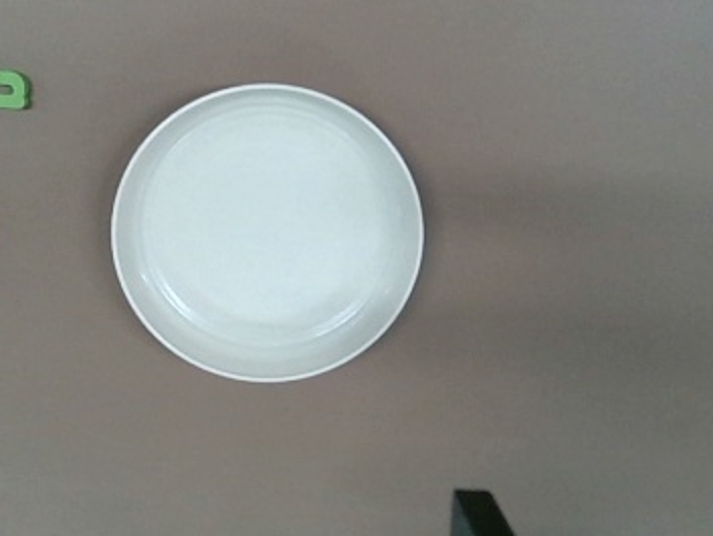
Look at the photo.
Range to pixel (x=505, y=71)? Roughly 19.6 in.
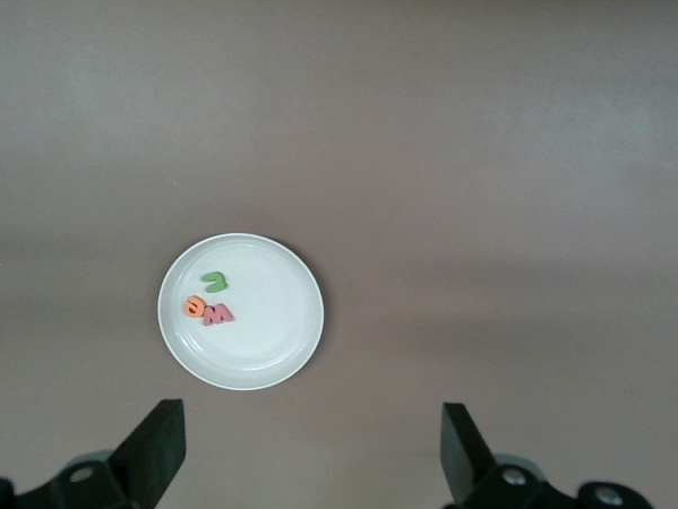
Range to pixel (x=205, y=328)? Roughly 21.7 in.
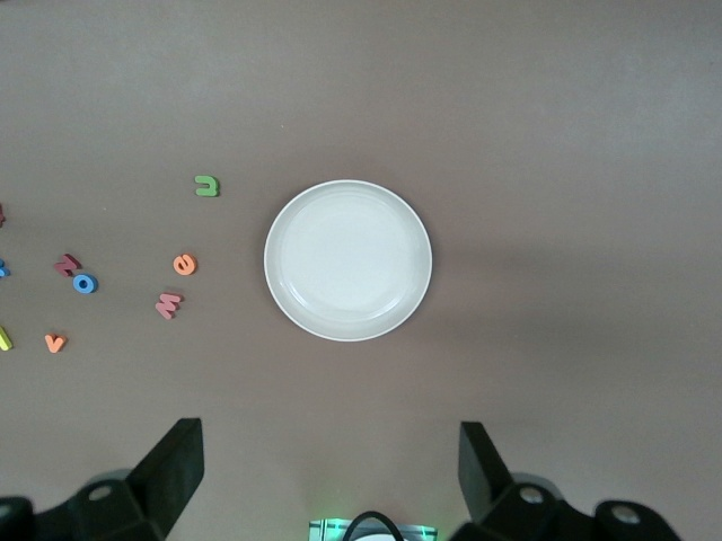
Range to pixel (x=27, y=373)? Roughly 23.3 in.
